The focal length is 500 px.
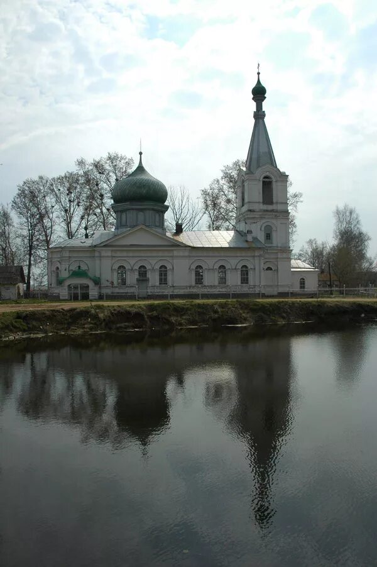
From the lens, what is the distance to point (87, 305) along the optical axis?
32781mm

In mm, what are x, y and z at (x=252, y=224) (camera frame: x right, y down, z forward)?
(5877, -5419, 45656)

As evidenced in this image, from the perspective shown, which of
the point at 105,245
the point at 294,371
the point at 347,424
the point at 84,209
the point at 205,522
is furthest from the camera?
the point at 84,209

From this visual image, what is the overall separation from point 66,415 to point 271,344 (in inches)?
540

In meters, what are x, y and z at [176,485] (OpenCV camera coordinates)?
(-0.22, 3.69, 9.14)

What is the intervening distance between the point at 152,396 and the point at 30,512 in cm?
709

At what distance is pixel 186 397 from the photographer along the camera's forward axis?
15.2 meters

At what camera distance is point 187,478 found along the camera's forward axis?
30.8 feet

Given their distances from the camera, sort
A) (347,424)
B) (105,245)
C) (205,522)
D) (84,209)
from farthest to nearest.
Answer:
1. (84,209)
2. (105,245)
3. (347,424)
4. (205,522)

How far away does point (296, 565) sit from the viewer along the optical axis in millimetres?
6941

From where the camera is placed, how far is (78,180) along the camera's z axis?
50.2 metres

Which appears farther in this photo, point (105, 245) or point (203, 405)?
point (105, 245)

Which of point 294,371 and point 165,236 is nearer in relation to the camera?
point 294,371

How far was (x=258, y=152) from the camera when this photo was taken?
4591 centimetres

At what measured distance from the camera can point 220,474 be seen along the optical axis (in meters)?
9.55

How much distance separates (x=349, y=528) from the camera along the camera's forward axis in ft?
25.4

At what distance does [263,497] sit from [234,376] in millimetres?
9421

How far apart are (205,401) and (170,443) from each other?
3681 mm

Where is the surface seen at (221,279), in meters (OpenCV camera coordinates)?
(2.87, -0.36, 43.56)

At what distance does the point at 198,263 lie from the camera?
43.2 metres

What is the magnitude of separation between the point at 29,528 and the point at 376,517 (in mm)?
5523

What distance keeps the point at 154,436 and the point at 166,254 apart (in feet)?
103

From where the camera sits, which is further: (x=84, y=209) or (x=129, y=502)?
(x=84, y=209)
